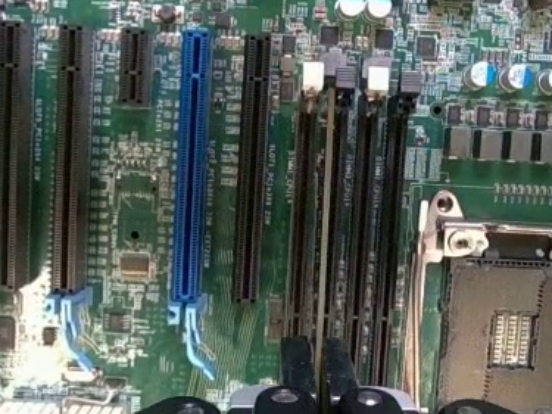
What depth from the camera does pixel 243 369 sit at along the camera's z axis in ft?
0.67

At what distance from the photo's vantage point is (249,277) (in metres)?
0.20

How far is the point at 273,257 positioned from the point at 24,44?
0.11m

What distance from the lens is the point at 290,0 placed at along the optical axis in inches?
7.64

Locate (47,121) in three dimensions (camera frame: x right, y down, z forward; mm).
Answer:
(-78, -29, 195)

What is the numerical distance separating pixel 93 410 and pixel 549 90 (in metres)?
0.19

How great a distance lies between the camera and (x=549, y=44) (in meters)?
0.20

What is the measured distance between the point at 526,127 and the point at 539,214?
31mm

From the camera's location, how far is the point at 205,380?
20.5 cm

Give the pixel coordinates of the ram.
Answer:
(321, 242)

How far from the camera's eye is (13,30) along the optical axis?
0.18 meters

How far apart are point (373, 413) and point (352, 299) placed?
0.10 meters

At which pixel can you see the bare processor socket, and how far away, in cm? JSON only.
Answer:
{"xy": [518, 332], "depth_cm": 20.6}

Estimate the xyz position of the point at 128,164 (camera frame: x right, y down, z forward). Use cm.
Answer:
(-5.0, -1.5, 19.7)

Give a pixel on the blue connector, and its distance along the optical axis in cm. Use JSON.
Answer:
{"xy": [193, 171], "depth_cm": 19.2}

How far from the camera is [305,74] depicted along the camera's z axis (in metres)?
0.18

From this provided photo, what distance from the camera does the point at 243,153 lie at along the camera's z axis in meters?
0.19
